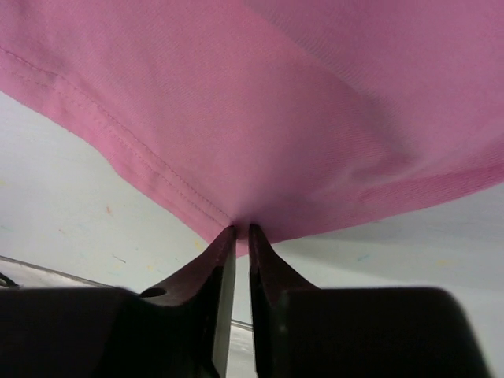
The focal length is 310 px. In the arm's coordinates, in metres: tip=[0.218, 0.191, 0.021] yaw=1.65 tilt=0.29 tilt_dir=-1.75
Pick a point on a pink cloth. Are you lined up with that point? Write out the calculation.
Pink cloth: pixel (298, 117)
Going straight down, the gripper lands at: (244, 227)
Gap right in the image ≈ 0.020 m
Gap up in the image ≈ 0.067 m
Image right, in the arm's axes = (cos(yaw), sin(yaw)) = (cos(1.65), sin(1.65)) = (-0.079, 0.997)
Image up, in the arm's axes = (-sin(yaw), cos(yaw)) = (-0.997, -0.079)
Move = gap right · image right + gap up · image up = 0.020 · (-0.079, 0.997) + 0.067 · (-0.997, -0.079) = (-0.068, 0.015) m
New position = tip + move = (0.218, 0.191) + (-0.068, 0.015) = (0.150, 0.206) m
Distance to move = √((-0.068)² + 0.015²) = 0.070 m
Lined up (within 0.02 m)? 0.070 ≥ 0.02, so no
